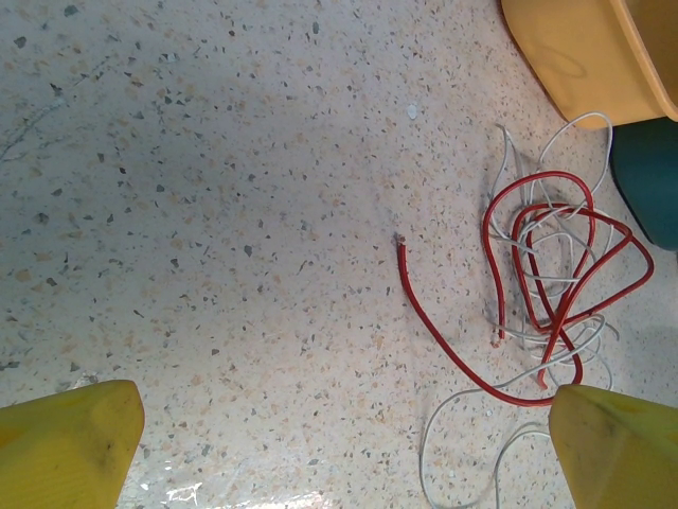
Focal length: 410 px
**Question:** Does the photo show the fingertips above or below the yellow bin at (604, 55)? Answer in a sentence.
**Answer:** In the photo, the fingertips are below the yellow bin at (604, 55).

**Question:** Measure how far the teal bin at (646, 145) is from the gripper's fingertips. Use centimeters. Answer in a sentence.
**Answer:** The straight-line distance between the gripper tips and the teal bin at (646, 145) is 33.7 cm.

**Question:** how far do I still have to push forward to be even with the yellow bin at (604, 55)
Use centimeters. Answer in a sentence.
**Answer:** Only counting the approach direction, the yellow bin at (604, 55) is forward of the fingertip plane by 19.7 cm.

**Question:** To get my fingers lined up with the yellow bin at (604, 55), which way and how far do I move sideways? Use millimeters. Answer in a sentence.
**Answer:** To line the gripper up with the yellow bin at (604, 55), it needs to move 148 mm to the right.

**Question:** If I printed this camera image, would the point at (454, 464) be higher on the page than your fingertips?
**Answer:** No.

